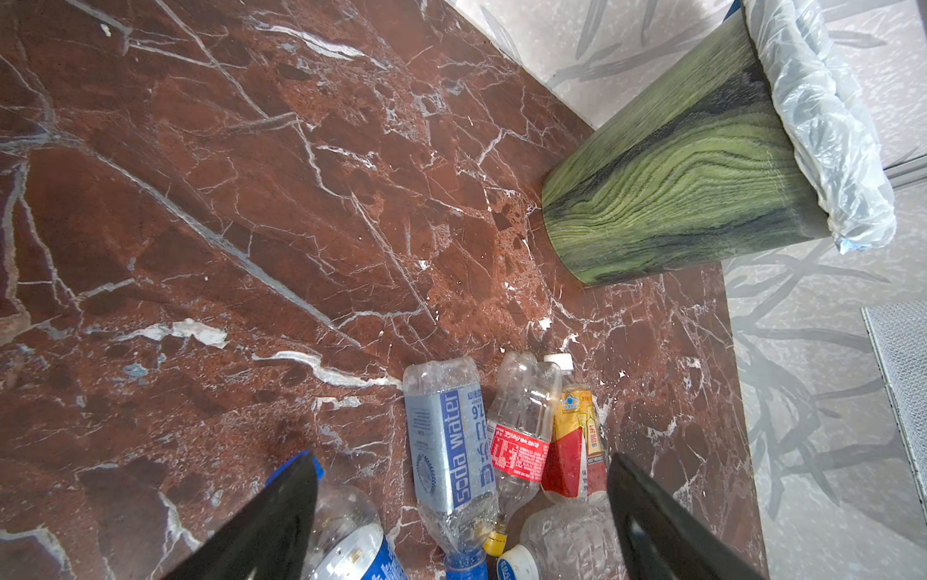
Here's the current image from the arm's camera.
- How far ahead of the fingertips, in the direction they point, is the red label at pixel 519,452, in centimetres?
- 12.7 centimetres in the pointing direction.
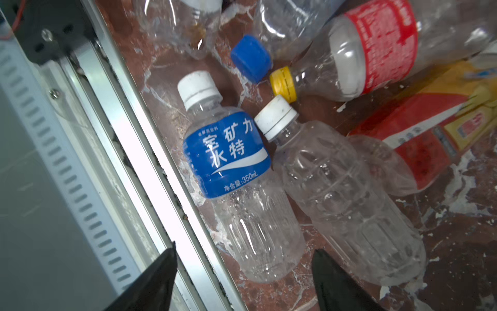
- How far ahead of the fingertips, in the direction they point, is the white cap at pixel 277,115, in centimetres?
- 7.1 centimetres in the pointing direction.
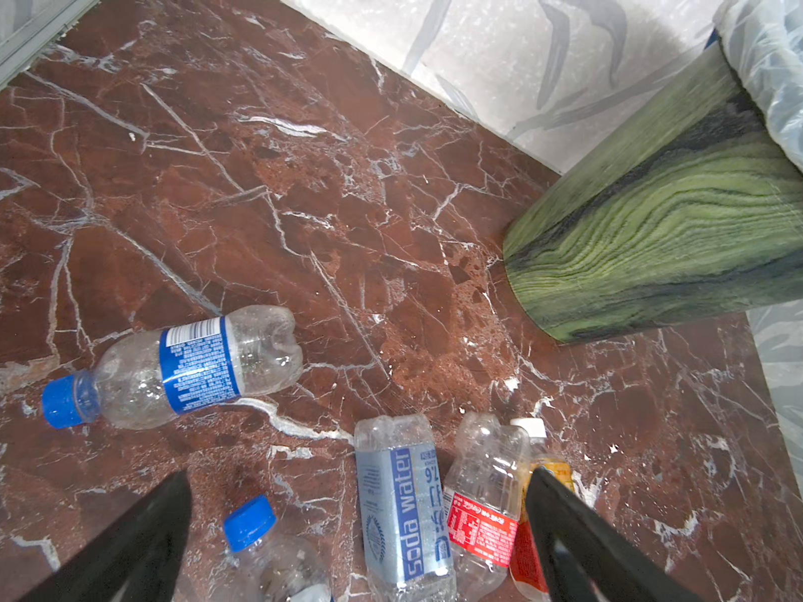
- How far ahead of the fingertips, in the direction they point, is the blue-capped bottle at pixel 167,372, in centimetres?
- 11.0 centimetres in the pointing direction.
